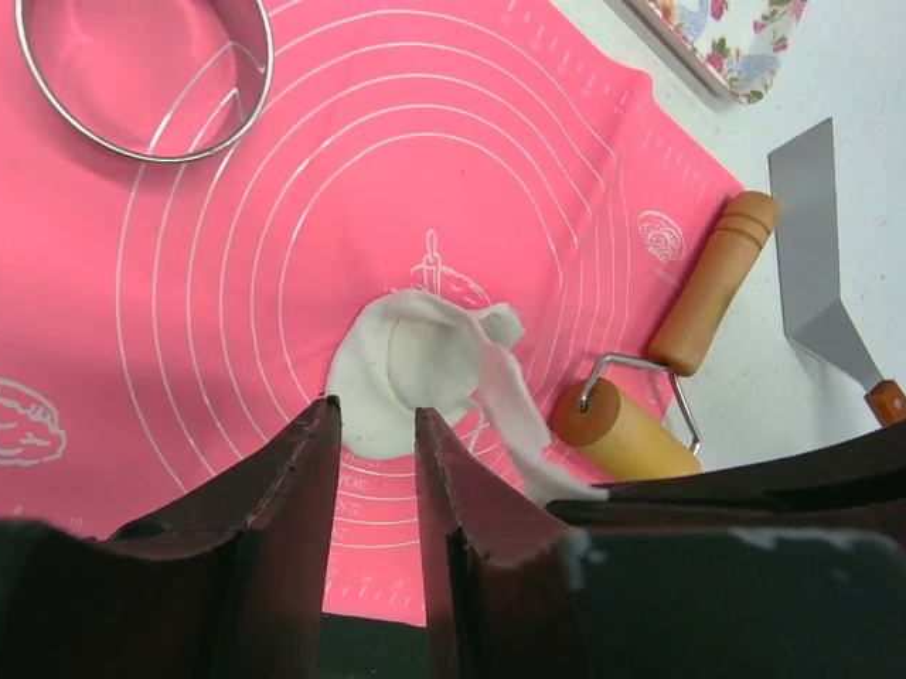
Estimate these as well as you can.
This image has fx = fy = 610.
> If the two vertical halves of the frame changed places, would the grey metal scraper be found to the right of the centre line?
no
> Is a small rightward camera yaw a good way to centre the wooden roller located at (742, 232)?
yes
